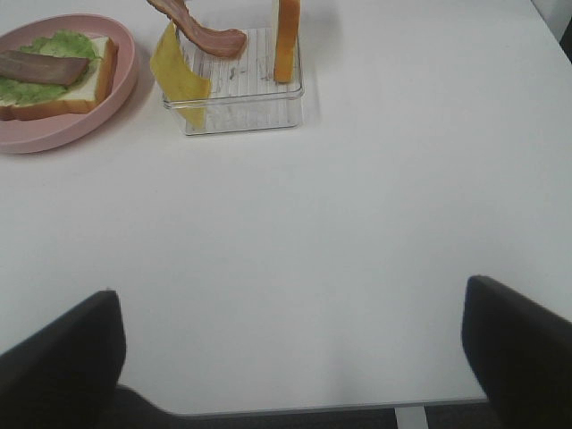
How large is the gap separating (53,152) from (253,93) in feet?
0.692

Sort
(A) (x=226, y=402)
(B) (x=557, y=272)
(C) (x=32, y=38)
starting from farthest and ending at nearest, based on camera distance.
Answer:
1. (C) (x=32, y=38)
2. (B) (x=557, y=272)
3. (A) (x=226, y=402)

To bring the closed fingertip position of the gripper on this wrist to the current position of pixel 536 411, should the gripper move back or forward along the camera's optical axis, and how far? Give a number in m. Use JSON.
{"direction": "back", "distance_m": 0.030}

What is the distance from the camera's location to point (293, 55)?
17.98 inches

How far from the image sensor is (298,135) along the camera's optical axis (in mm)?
438

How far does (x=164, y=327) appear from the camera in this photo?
337mm

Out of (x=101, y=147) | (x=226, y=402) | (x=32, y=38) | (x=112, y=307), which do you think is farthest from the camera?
(x=32, y=38)

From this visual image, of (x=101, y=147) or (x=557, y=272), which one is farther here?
(x=101, y=147)

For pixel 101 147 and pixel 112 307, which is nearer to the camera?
pixel 112 307

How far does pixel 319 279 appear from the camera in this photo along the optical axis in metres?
0.348

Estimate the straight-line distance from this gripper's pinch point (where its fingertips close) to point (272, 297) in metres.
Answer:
0.228

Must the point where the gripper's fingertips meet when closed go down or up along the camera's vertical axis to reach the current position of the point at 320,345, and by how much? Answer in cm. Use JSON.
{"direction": "down", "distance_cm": 7.4}

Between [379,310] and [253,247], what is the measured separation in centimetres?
11.2

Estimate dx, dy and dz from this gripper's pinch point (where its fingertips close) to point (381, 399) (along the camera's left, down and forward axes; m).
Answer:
(-0.063, 0.101, 0.176)

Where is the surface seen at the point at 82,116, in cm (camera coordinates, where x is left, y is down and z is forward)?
(21.3, -8.6, 47.2)

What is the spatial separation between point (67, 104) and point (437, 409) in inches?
17.10

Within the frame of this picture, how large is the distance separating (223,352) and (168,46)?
0.281 m

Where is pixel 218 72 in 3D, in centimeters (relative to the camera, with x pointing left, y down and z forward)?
(7.6, -14.1, 50.4)

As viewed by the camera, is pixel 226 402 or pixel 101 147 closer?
pixel 226 402

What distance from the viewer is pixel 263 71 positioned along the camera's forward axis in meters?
0.500

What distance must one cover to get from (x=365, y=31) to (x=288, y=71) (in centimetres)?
12.0

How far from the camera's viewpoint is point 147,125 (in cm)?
46.2

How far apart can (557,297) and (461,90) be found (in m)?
0.222

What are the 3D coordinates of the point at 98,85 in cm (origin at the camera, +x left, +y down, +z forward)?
(19.6, -11.9, 47.3)

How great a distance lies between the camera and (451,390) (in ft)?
0.972

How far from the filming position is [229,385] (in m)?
0.309

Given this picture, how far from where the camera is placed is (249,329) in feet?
1.084
